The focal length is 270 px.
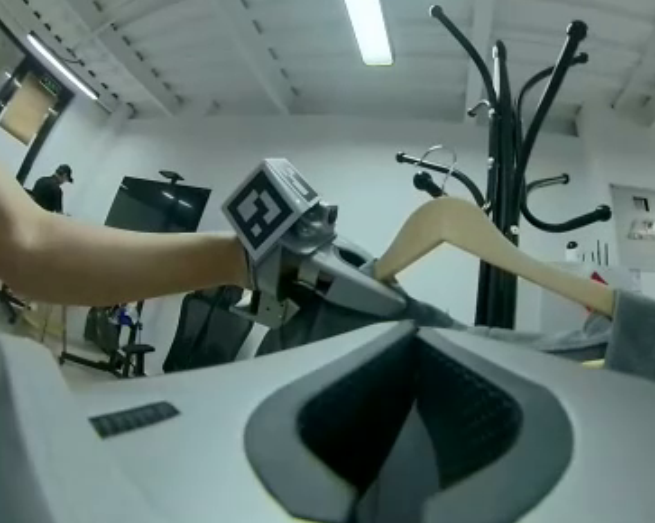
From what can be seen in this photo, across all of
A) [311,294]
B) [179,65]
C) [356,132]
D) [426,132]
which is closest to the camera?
[311,294]

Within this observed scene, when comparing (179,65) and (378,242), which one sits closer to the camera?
(378,242)

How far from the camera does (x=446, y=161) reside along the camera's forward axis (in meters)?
1.715

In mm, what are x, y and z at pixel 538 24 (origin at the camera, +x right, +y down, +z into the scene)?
(1152, -1357, 862)

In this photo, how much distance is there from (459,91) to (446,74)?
0.189 metres

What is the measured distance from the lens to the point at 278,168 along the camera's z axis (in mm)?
255

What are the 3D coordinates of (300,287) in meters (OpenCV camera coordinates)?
(-0.026, 0.025, 0.275)

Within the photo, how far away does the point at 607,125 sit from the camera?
1104 millimetres

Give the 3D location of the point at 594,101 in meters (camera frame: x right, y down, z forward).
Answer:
(1.937, -1.122, 1.139)

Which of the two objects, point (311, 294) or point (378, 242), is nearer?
point (311, 294)

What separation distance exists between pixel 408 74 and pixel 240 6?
1364 millimetres

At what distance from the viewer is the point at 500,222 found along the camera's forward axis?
0.276 meters

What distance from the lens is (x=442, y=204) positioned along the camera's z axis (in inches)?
9.33

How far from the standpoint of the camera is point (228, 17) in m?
1.462

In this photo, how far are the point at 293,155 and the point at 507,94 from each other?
6.866 feet

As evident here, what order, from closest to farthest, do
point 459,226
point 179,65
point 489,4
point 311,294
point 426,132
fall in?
point 459,226 → point 311,294 → point 489,4 → point 426,132 → point 179,65

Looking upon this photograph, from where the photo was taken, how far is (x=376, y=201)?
185.5 cm

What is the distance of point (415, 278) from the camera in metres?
1.644

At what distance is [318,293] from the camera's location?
0.265 metres

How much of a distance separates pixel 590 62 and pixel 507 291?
2016 millimetres

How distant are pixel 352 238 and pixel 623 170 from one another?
1.951 meters

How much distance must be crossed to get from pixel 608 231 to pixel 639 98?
1.199 metres
